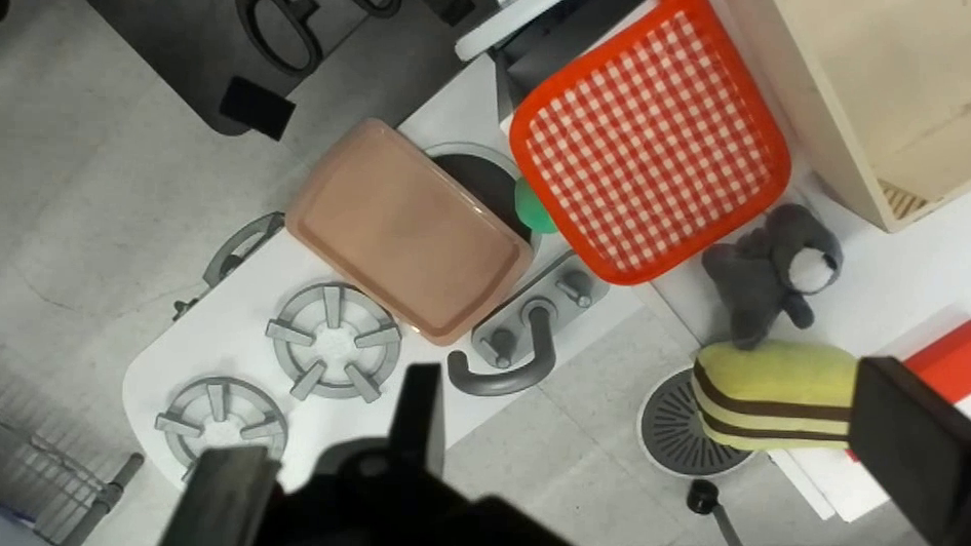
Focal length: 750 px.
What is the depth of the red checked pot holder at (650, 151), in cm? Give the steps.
Actual size: about 10.7 cm
Opposite edges: (531, 186), (740, 58)
Size in the image = sqrt((740 - 531)^2 + (186 - 58)^2) = 245 px
Depth = focal length * actual size / size in the image = 750 * 10.7 / 245 = 32.8 cm
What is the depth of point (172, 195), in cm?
119.0
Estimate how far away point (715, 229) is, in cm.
35.7
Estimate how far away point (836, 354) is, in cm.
35.9
